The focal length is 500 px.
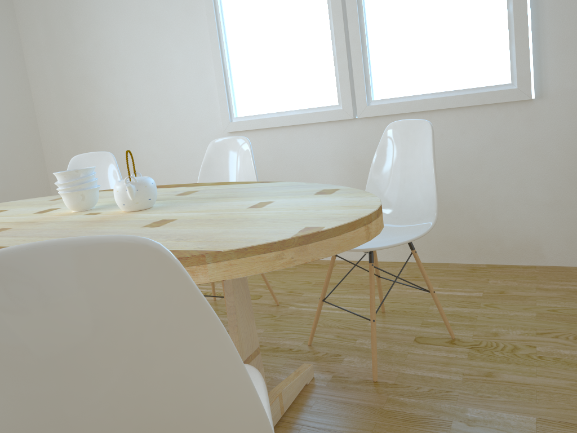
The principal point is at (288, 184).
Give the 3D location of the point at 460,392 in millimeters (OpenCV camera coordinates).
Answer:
(579, 698, 1682)

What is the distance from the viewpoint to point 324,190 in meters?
1.66

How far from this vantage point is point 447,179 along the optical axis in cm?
284

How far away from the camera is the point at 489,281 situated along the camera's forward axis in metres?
2.58

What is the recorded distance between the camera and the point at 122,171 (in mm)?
3913

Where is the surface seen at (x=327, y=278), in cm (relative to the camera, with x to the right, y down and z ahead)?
(16, 39, 208)

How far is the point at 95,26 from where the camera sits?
3.75m

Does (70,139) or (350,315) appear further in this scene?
(70,139)

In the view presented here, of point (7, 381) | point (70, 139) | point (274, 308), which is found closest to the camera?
point (7, 381)

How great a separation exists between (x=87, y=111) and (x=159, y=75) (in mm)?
789

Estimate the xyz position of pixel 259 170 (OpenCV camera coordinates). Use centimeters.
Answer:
(-20, -10, 337)

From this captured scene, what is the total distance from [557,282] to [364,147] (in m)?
1.25

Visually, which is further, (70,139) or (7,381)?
(70,139)

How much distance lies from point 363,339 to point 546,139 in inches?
56.0

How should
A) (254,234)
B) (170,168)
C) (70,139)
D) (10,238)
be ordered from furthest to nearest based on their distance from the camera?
(70,139) → (170,168) → (10,238) → (254,234)

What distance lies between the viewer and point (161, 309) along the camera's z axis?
60 cm

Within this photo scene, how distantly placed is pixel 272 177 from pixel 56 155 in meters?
2.05

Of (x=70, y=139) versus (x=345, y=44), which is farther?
(x=70, y=139)

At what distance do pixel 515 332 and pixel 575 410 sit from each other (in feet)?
1.70

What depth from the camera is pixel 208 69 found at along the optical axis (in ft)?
11.1

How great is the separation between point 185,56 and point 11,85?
5.38 feet

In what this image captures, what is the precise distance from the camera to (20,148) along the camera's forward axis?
407 cm

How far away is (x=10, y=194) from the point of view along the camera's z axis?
3.99 m
